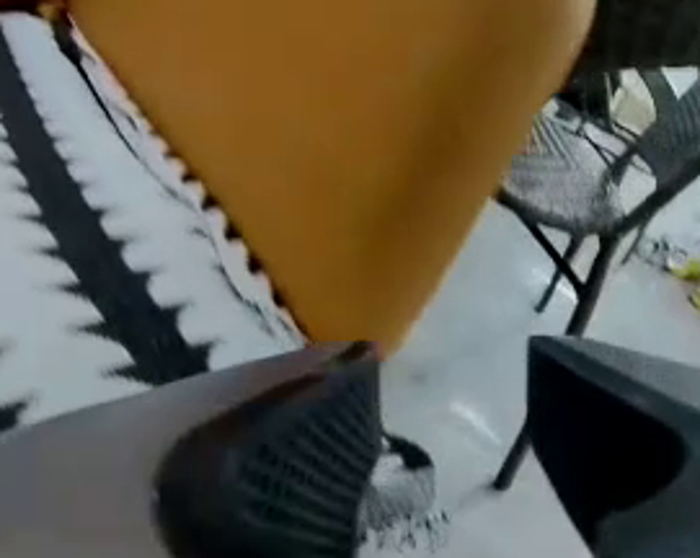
Prompt: Please tell me the depth of point column 494, row 295 as seen from the camera.
Response: ~0.79 m

Prompt: Point column 685, row 140 is how far from the camera?
Response: ~0.26 m

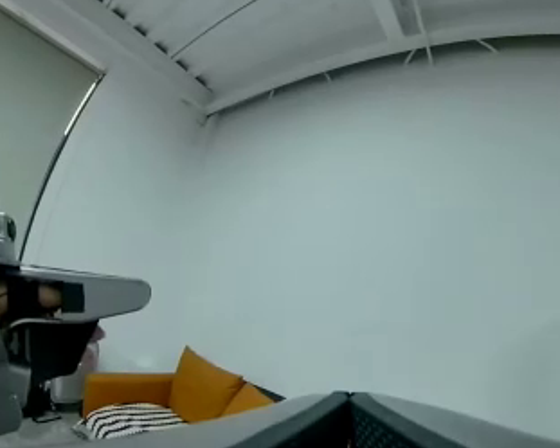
Prompt: Please tell me the depth of the blanket near column 134, row 421 as seen from the camera.
Response: ~1.08 m

Prompt: Point column 490, row 166 is how far from the camera?
Response: ~0.90 m

